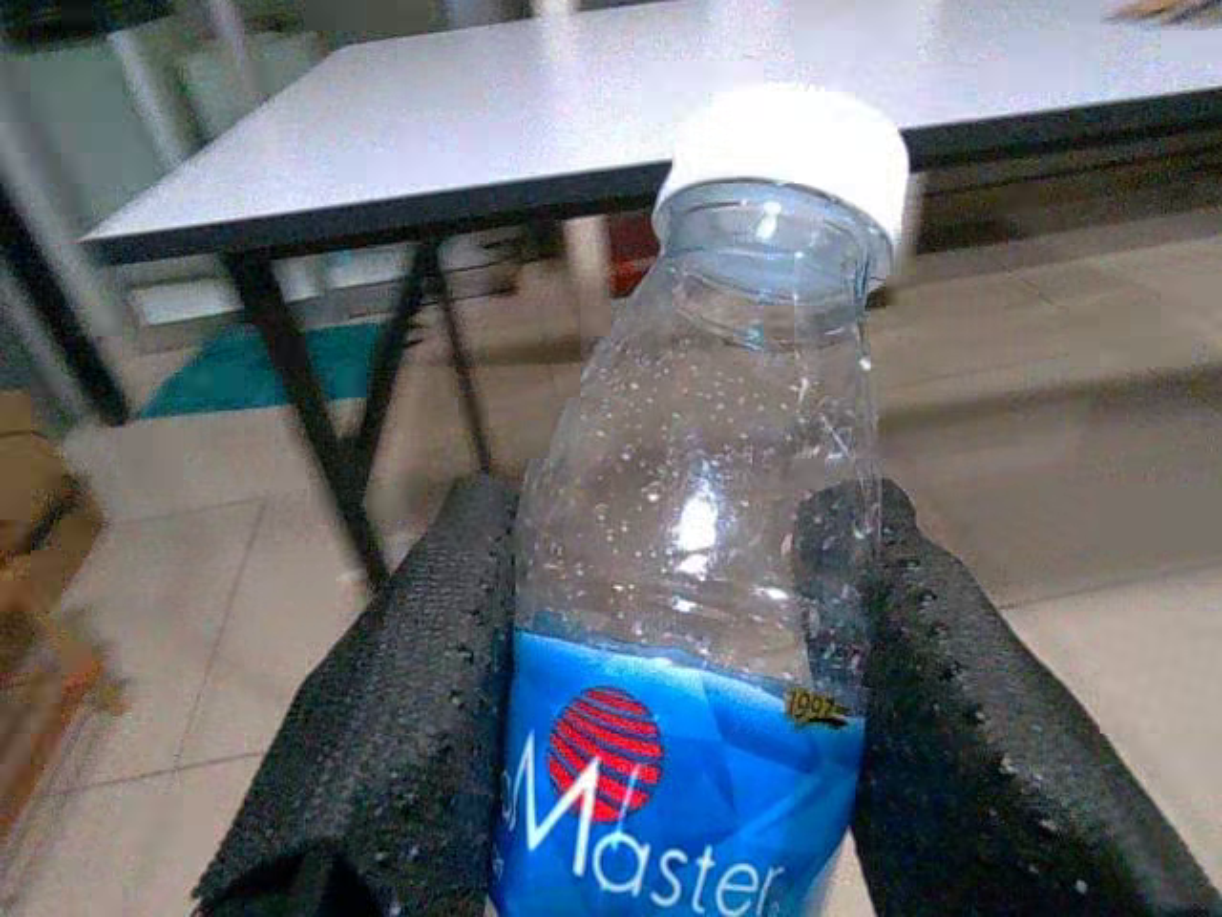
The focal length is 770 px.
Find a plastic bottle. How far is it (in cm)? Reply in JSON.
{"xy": [697, 520], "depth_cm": 7.1}
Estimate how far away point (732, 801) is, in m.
0.064
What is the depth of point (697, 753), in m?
0.063
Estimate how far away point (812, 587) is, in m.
0.070
